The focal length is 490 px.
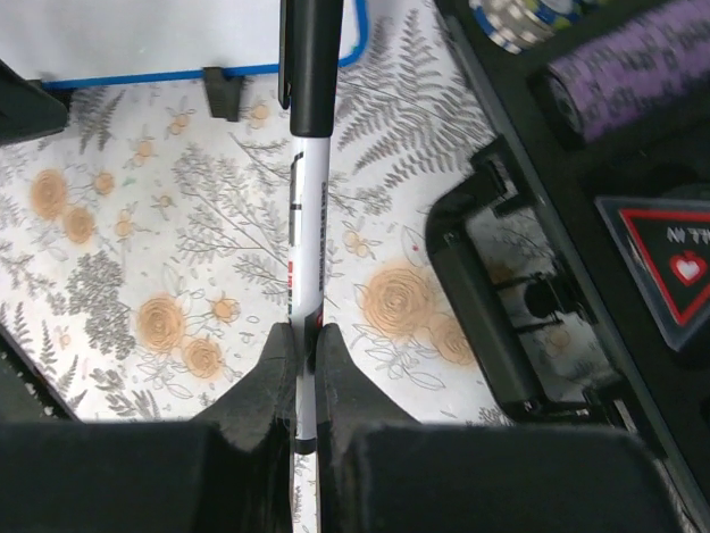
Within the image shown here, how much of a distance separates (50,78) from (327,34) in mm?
318

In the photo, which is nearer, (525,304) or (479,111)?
(525,304)

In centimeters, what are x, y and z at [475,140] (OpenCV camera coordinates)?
(6.7, -7.1, 28.7)

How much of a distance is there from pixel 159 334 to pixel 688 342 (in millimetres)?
306

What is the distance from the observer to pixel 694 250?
21.4cm

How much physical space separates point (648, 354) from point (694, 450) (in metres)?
0.042

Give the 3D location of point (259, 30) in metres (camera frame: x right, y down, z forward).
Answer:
(-0.055, -0.135, 0.278)

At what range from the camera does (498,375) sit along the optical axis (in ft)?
0.859

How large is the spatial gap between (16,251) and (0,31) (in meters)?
0.167

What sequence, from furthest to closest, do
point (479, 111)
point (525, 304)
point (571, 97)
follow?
point (479, 111)
point (525, 304)
point (571, 97)

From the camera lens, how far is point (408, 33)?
0.297 meters

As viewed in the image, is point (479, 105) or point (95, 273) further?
point (95, 273)

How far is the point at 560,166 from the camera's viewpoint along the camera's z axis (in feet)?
0.742

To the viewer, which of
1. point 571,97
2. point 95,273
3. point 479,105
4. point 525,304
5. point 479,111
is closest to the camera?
point 571,97

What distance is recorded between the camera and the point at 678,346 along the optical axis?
215 millimetres

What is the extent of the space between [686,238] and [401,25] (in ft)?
0.626

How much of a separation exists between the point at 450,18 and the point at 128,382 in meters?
0.314

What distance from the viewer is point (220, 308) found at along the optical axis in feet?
1.078

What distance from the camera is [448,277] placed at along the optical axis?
10.63 inches

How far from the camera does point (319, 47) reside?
0.369 feet

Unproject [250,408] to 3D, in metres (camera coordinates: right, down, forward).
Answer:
(-0.018, 0.024, 0.081)

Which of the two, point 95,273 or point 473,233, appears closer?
point 473,233

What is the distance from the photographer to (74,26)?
0.298 meters
